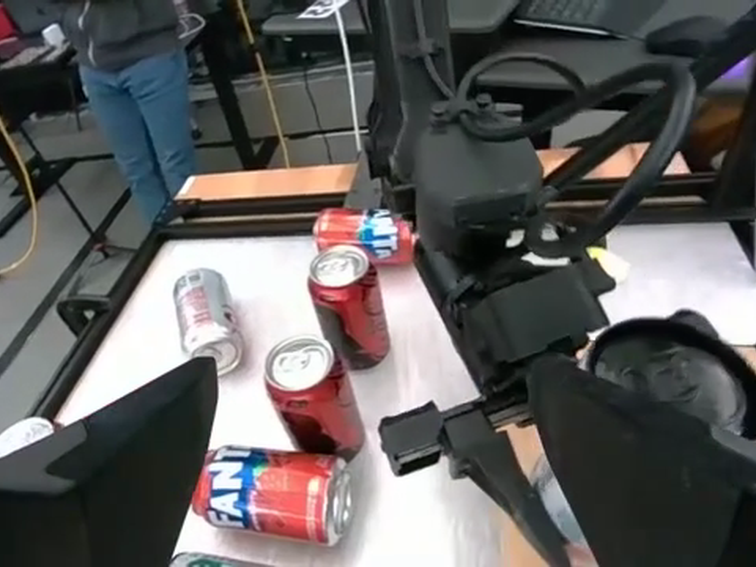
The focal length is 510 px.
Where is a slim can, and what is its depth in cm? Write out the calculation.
Pixel: (274, 493)
Edge pixels: (267, 533), (281, 451)
Apparent size = sqrt((281 - 267)**2 + (533 - 451)**2) = 83 px
Physical size ~ 6.1 cm
Distance from the camera = focal length * physical size / apparent size = 510 * 6.1 / 83 = 37.5 cm
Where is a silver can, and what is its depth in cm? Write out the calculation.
Pixel: (203, 307)
Edge pixels: (192, 271), (221, 373)
Apparent size = sqrt((221 - 192)**2 + (373 - 271)**2) = 106 px
Physical size ~ 12.3 cm
Distance from the camera = focal length * physical size / apparent size = 510 * 12.3 / 106 = 59.2 cm
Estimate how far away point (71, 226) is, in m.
2.544
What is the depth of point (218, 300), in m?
0.561
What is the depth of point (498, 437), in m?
0.258
